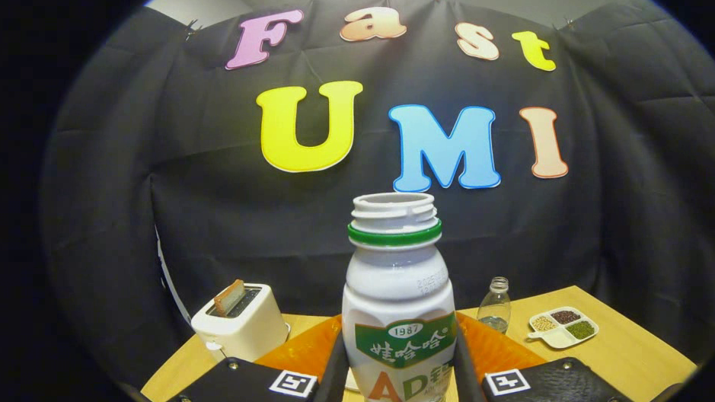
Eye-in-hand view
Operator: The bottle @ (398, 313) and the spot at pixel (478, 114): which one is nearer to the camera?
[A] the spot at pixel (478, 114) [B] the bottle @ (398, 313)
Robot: [B]
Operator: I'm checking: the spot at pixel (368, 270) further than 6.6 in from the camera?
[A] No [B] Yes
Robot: [A]
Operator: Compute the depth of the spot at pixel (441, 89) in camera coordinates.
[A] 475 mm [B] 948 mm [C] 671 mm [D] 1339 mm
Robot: [C]
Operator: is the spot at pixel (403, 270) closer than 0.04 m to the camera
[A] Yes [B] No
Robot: [B]
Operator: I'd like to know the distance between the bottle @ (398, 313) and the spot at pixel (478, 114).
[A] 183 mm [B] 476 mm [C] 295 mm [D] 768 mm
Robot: [D]
